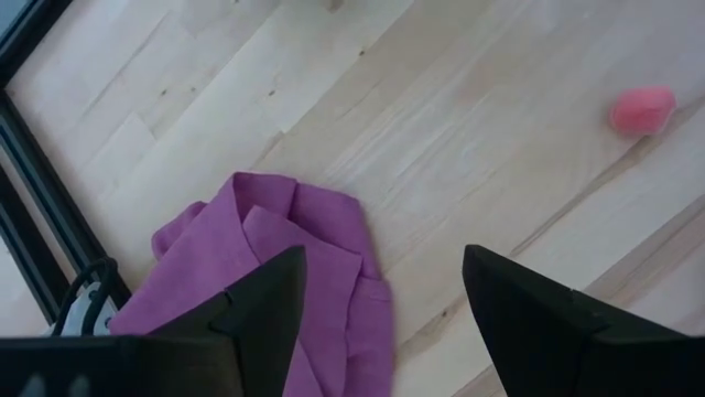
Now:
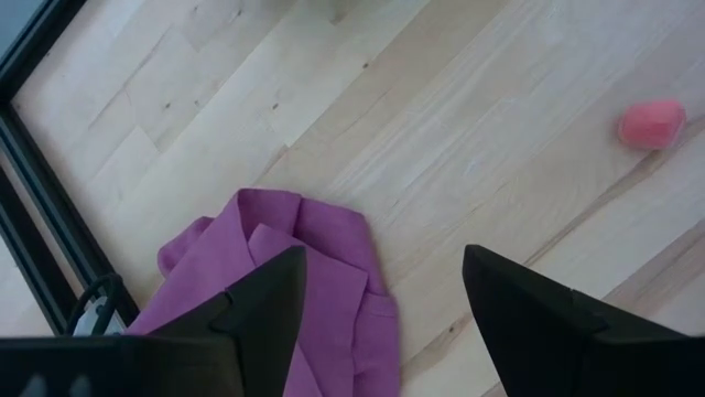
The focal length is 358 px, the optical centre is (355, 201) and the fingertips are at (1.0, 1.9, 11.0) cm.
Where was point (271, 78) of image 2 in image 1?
[268, 65]
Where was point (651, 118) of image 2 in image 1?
[643, 104]
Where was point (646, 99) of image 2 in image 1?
[637, 87]
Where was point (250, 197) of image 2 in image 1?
[245, 181]
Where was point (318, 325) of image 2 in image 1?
[312, 308]
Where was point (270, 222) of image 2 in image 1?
[265, 204]
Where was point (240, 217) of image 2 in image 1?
[235, 201]
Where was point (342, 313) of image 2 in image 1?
[335, 296]
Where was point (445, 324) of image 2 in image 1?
[438, 309]
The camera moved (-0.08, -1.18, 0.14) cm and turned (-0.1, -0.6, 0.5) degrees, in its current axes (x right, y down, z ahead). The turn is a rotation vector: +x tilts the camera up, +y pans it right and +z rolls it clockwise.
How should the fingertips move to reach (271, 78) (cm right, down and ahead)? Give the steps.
In image 1: (268, 65)
Lens distortion: small
Without the rotation = (268, 65) rotated by (0.1, 0.6, -0.5) degrees = (271, 65)
Disparity in y = 65 - 78 = -13 px
Pixels from centre = 65 - 201 = -136 px
Depth = (focal length * move down - pixels from centre * move ahead) / disparity = (358 * (-1.18) - (-136) * 0.14) / (-13) = (-422.44 - (-19.04)) / (-13) = -403.4 / (-13) = 31.0 cm
Right of the camera = (x - centre x) * depth / focal length = (271 - 355) * 31.0 / 358 = -7.3 cm
Down from the camera = (y - centre y) * depth / focal length = (78 - 201) * 31.0 / 358 = -10.7 cm
From the fingertips = (right, down, depth) - fingertips = (-7.3, -10.7, 31.0) - (1.0, 1.9, 11.0) = (-8.3, -12.6, 20.0) cm
Between the fingers? no
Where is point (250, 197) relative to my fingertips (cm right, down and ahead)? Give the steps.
In image 1: (245, 181)
Lens distortion: small
Without the rotation = (245, 181) rotated by (0.1, 0.6, -0.5) degrees = (249, 181)
Disparity in y = 181 - 197 = -16 px
Pixels from centre = 181 - 201 = -20 px
Depth = (focal length * move down - pixels from centre * move ahead) / disparity = (358 * (-1.18) - (-20) * 0.14) / (-16) = (-422.44 - (-2.8)) / (-16) = -419.64 / (-16) = 26.2 cm
Right of the camera = (x - centre x) * depth / focal length = (250 - 355) * 26.2 / 358 = -7.7 cm
Down from the camera = (y - centre y) * depth / focal length = (197 - 201) * 26.2 / 358 = -0.3 cm
From the fingertips = (right, down, depth) - fingertips = (-7.7, -0.3, 26.2) - (1.0, 1.9, 11.0) = (-8.7, -2.2, 15.2) cm
Between the fingers? no
